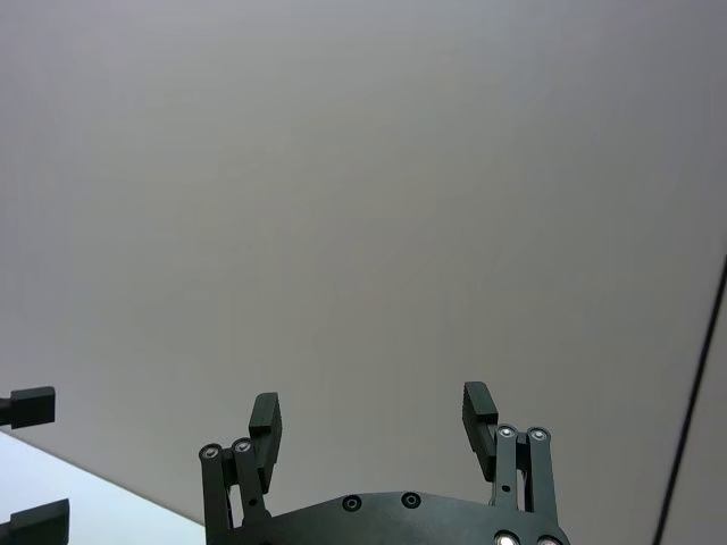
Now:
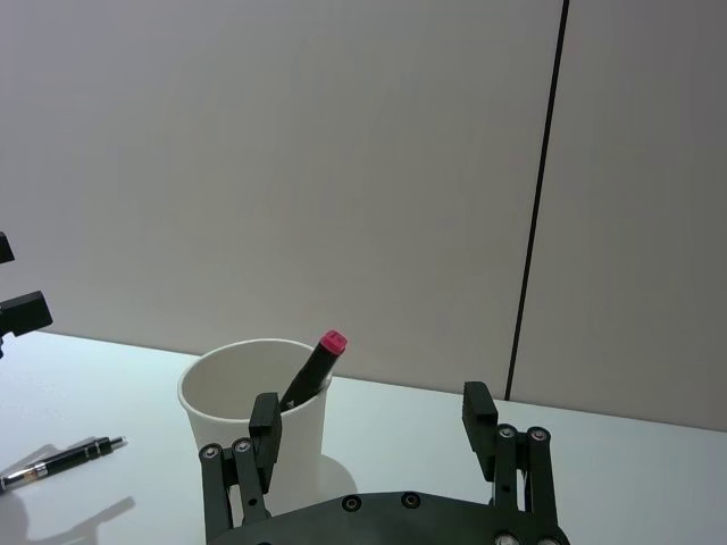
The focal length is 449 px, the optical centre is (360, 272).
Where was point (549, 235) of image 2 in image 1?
[703, 500]
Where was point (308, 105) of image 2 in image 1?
[420, 282]
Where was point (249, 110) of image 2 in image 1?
[353, 274]
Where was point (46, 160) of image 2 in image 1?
[128, 276]
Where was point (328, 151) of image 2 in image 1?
[433, 335]
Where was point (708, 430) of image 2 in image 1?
out of view
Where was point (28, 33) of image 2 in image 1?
[156, 161]
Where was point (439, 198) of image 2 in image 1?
[557, 417]
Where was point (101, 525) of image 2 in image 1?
out of view
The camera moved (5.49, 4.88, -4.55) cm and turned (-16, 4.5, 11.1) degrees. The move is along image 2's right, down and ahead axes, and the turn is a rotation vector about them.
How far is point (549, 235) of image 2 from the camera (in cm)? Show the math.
In image 1: (703, 500)
Lens distortion: small
Corrected for the turn = (703, 500) rotated by (16, -4.5, -11.1) degrees = (649, 295)
Disparity in x = 649 - 549 = 100 px
Pixels from centre = 649 - 360 = 289 px
Depth = (focal length * move right - pixels from centre * move ahead) / disparity = (449 * 5.49 - 289 * (-4.55)) / 100 = (2465.01 - (-1314.95)) / 100 = 3779.96 / 100 = 37.8 cm
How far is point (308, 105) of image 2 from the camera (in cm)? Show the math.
In image 1: (420, 282)
Lens distortion: small
Corrected for the turn = (420, 282) rotated by (16, -4.5, -11.1) degrees = (374, 146)
Disparity in x = 374 - 308 = 66 px
Pixels from centre = 374 - 360 = 14 px
Depth = (focal length * move right - pixels from centre * move ahead) / disparity = (449 * 5.49 - 14 * (-4.55)) / 66 = (2465.01 - (-63.7)) / 66 = 2528.71 / 66 = 38.3 cm
